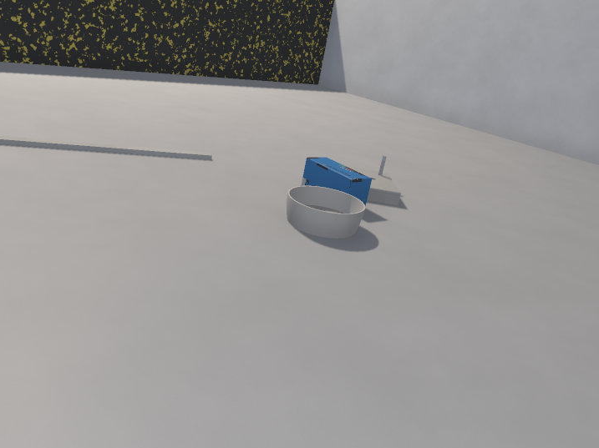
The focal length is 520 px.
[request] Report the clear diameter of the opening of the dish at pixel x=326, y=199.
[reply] About 6.1 centimeters
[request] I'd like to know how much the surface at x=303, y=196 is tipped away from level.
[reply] About 83 degrees
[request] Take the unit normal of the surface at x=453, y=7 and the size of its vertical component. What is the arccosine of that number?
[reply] About 90 degrees
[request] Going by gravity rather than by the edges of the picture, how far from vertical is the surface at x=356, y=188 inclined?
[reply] About 0 degrees
